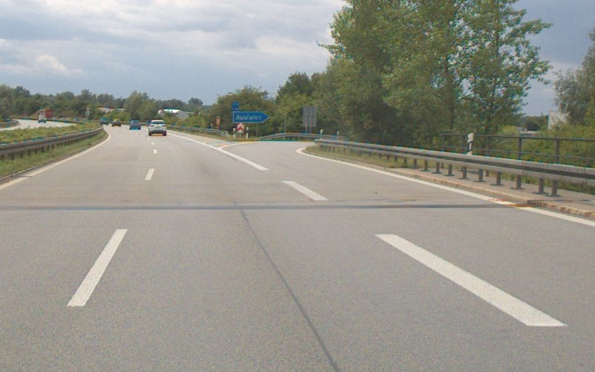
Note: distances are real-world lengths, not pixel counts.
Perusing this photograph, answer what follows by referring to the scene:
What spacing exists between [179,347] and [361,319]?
5.56 ft

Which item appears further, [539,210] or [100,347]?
[539,210]

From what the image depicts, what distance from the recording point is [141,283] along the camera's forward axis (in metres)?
9.43

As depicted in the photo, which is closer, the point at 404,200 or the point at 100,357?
the point at 100,357

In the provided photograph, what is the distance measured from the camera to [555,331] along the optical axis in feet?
23.9

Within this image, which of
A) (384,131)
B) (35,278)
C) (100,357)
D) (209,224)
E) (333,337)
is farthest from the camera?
(384,131)

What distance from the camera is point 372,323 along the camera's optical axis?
25.0ft

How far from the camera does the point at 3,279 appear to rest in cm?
949

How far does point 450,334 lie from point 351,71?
151 ft

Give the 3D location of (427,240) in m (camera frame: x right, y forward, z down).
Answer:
(1.75, 13.00, 0.69)

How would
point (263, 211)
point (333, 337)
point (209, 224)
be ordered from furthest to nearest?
point (263, 211), point (209, 224), point (333, 337)

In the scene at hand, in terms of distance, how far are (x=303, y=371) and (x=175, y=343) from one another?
1177 mm

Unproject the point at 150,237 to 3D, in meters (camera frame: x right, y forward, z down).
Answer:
(-2.07, 13.28, 0.69)

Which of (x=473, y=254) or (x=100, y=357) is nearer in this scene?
(x=100, y=357)

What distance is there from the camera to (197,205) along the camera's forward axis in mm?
18172

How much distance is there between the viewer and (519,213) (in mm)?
16877

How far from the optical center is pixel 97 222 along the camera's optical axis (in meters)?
15.1

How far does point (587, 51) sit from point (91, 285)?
71.4 m

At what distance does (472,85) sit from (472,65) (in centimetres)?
157

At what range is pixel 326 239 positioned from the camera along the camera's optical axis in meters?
13.2

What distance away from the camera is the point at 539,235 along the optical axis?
13589mm

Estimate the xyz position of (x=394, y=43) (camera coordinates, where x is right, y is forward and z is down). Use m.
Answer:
(4.15, 40.61, -5.84)

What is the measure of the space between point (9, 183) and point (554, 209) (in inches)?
565
